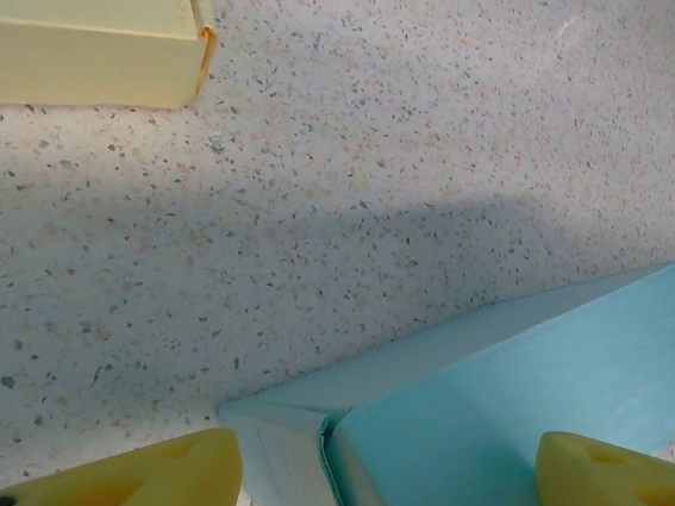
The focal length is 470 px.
Query: the 3d offset from hand to the yellow box @ x=73, y=52 in hand frame
Answer in a sentence.
Result: For the jaws to reach the yellow box @ x=73, y=52, they need to travel 0.104 meters to the left, 0.072 meters up and 0.100 meters forward.
Query: What is the fingertip distance to the paper box @ x=389, y=457? Answer in a sentence.
Result: The paper box @ x=389, y=457 lies roughly 0.008 meters from the fingertips.
